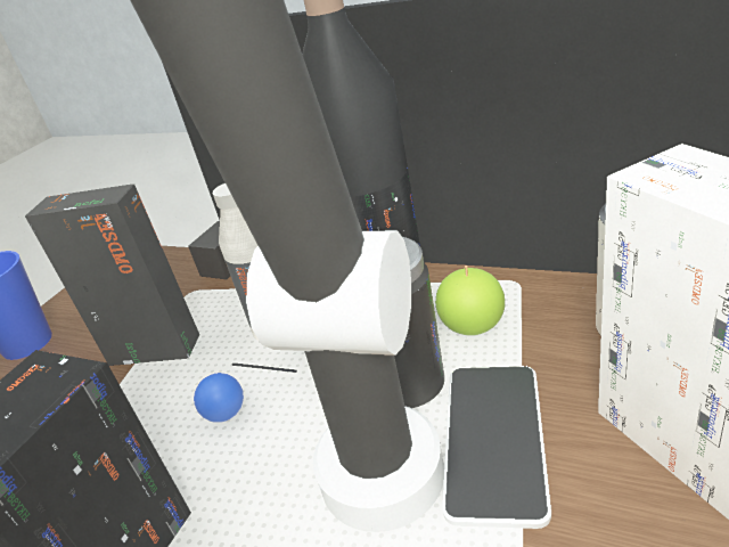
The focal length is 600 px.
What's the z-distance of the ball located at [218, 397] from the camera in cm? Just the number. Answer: 50.8
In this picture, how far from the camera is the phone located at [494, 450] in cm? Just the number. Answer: 44.3
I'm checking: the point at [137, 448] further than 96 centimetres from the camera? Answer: Nope.
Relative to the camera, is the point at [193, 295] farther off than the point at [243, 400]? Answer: Yep.
